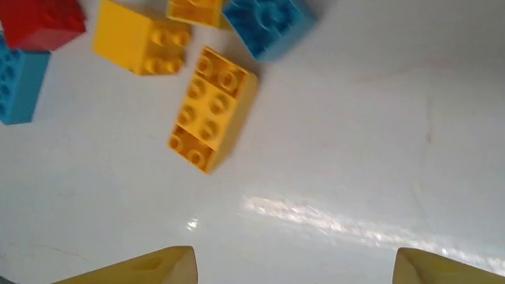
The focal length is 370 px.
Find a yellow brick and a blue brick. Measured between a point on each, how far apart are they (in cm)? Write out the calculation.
Yellow brick: pixel (143, 41), depth ≈ 19.3 cm
Blue brick: pixel (267, 13), depth ≈ 18.2 cm
Gap in the image plane ≈ 6.7 cm
Depth gap = 19.3 - 18.2 = 1.1 cm
Straight-line distance = √(gap in the image plane² + depth gap²) = √(6.7² + 1.1²) = 6.8 cm
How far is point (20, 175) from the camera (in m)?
0.312
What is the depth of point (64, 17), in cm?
23.7
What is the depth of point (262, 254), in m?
0.221
